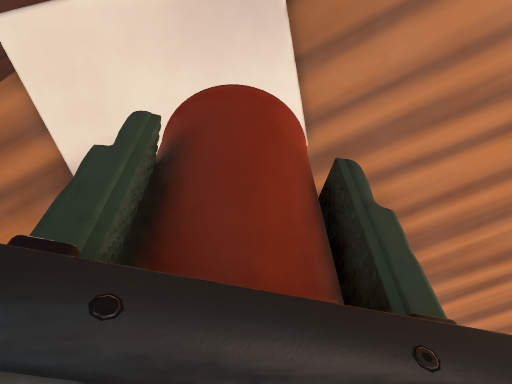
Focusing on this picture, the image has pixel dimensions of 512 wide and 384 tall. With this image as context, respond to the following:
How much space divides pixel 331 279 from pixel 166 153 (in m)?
0.075

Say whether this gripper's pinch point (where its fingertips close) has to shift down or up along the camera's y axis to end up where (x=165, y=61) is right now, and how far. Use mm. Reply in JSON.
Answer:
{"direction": "up", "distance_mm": 91}

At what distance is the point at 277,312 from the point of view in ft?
0.213

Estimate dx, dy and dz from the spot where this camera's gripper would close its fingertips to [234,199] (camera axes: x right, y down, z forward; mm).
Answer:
(-2, 14, -44)

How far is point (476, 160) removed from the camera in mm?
387

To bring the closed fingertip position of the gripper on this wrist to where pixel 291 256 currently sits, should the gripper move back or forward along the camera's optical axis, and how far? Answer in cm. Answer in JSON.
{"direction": "back", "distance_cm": 5.5}

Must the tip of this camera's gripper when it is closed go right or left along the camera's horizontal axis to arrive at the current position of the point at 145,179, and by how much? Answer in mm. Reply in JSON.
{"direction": "left", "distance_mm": 32}

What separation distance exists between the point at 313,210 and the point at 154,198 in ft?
0.160

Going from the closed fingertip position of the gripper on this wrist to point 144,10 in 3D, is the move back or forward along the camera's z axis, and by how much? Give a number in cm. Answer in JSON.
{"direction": "forward", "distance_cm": 14.6}

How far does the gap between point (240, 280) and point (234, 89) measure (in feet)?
0.372

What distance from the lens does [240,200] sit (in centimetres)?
10.8

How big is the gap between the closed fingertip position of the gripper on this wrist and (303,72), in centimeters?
20.9

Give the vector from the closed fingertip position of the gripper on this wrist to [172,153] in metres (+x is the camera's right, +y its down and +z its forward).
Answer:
(-0.025, -0.001, -0.011)

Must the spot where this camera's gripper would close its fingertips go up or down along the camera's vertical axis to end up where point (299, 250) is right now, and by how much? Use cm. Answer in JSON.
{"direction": "down", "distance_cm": 2.7}

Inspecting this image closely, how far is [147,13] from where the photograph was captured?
29.9cm

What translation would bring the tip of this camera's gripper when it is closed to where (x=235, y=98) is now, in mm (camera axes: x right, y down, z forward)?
(-5, -27, 17)

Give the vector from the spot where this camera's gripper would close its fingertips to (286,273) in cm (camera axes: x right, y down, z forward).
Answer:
(1.1, 3.1, -6.1)

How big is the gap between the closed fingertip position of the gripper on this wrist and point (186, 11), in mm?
196

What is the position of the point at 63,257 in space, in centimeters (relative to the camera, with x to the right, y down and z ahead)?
(-3.0, 1.0, 6.3)

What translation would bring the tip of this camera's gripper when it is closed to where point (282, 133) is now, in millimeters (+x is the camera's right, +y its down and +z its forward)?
(14, -10, 4)
